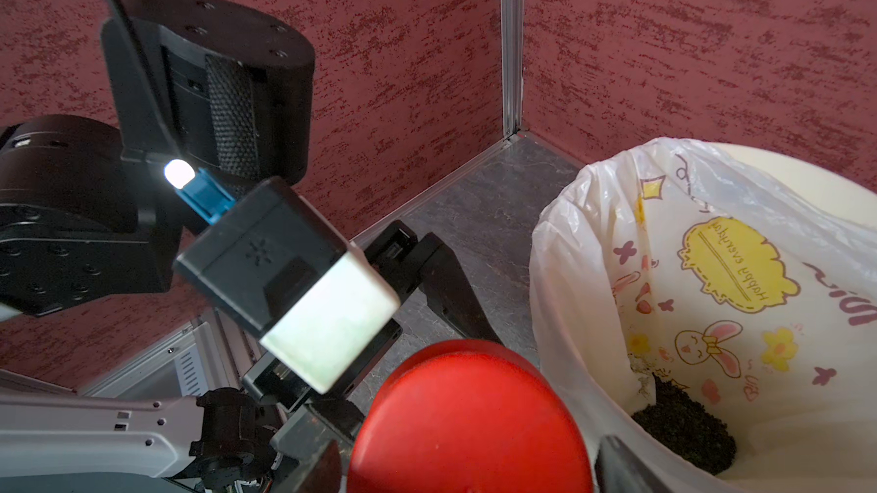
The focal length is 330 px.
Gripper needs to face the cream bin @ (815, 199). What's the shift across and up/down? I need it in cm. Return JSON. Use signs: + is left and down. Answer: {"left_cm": -26.8, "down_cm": -2.2}
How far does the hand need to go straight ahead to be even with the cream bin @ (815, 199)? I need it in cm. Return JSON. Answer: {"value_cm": 19.0}
